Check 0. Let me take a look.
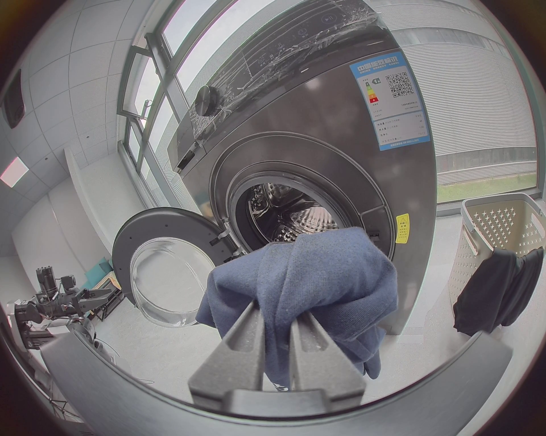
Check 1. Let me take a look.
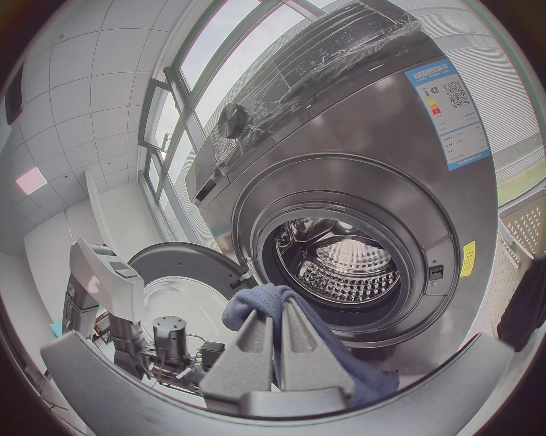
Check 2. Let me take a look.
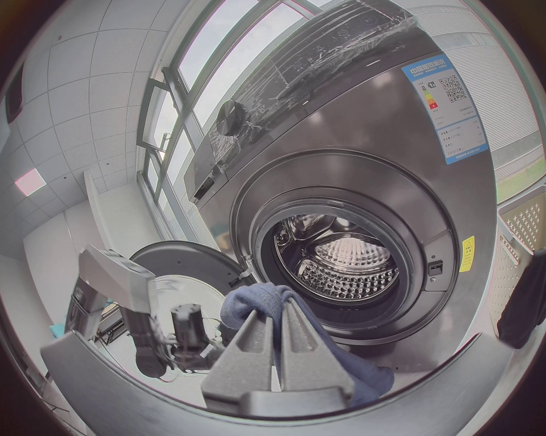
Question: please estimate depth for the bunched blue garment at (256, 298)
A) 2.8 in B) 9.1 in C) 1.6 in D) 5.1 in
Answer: A) 2.8 in

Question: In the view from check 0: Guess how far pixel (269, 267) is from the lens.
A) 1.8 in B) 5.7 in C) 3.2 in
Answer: C) 3.2 in

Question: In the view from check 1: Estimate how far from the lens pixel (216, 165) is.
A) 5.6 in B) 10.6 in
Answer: B) 10.6 in

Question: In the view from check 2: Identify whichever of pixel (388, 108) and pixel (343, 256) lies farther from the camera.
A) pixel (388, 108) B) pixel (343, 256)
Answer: B) pixel (343, 256)

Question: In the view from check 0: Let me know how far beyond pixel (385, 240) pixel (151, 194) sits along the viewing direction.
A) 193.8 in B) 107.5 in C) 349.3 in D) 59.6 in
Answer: B) 107.5 in

